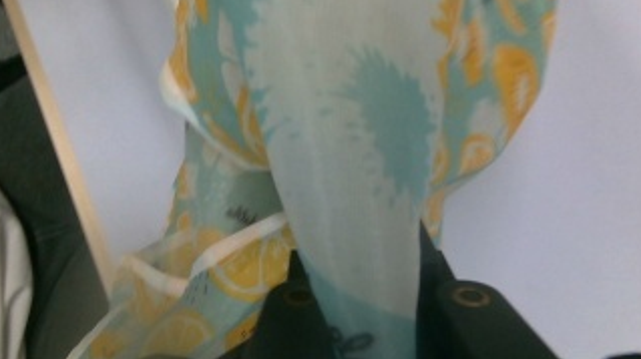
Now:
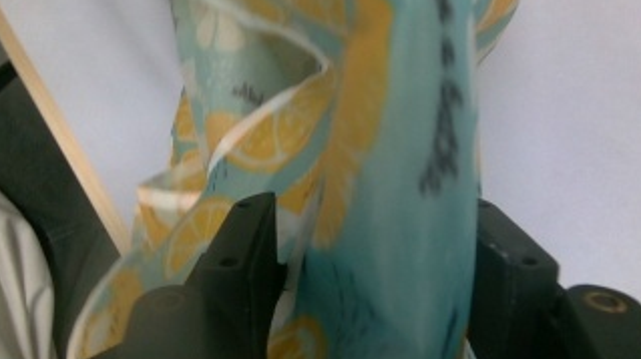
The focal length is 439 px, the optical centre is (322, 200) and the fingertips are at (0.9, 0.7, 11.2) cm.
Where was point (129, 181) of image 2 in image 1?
[123, 213]
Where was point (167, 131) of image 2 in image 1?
[169, 181]
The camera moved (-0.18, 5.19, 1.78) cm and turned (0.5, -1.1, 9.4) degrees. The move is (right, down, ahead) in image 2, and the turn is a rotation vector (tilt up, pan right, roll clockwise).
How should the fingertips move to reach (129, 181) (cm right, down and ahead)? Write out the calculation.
Match in image 1: (123, 213)
Lens distortion: small
Without the rotation = (123, 213) rotated by (-0.5, 1.1, -9.4) degrees = (138, 248)
Shift in y = 248 − 181 = 67 px
Pixels from centre = 248 − 200 = 48 px
Depth = (focal length × move down − pixels from centre × move ahead) ÷ shift = (439 × 5.19 − 48 × 1.78) ÷ 67 = (2278.41 − 85.44) ÷ 67 = 2192.97 ÷ 67 = 32.7 cm
Right of the camera = (x − centre x) × depth ÷ focal length = (129 − 322) × 32.7 ÷ 439 = -14.4 cm
Down from the camera = (y − centre y) × depth ÷ focal length = (181 − 200) × 32.7 ÷ 439 = -1.4 cm
From the fingertips = (right, down, depth) − fingertips = (-14.4, -1.4, 32.7) − (0.9, 0.7, 11.2) = (-15.3, -2.1, 21.5) cm
Between the fingers? no
